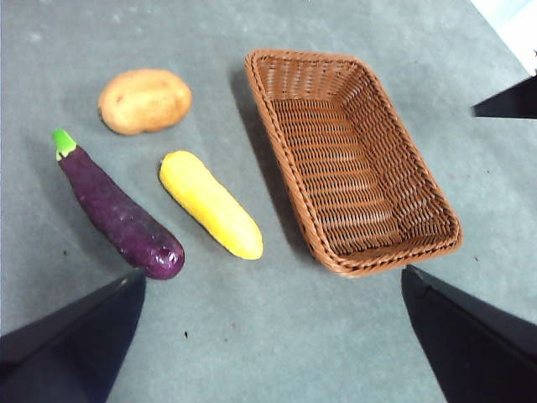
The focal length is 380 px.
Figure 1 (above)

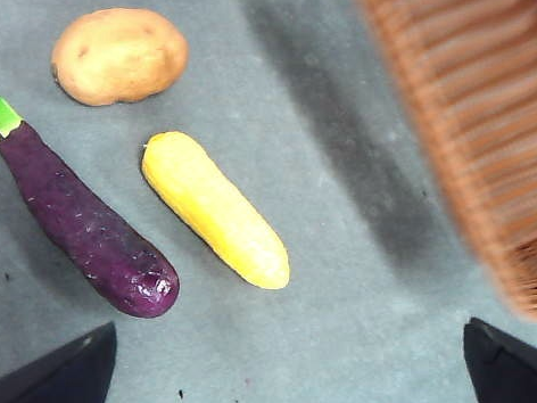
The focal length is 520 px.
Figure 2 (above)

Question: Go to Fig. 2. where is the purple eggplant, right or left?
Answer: Left

